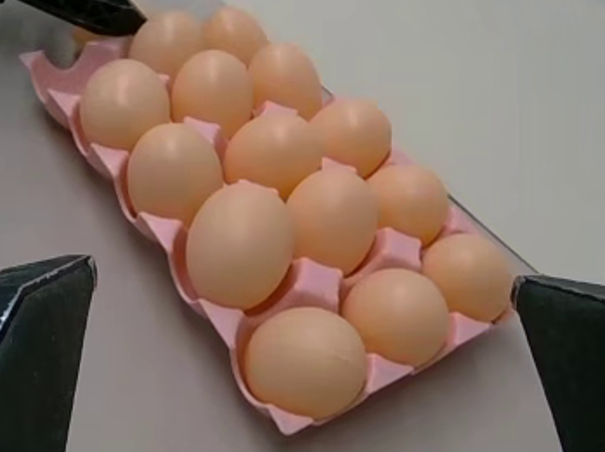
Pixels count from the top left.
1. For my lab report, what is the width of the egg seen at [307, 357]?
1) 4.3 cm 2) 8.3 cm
1
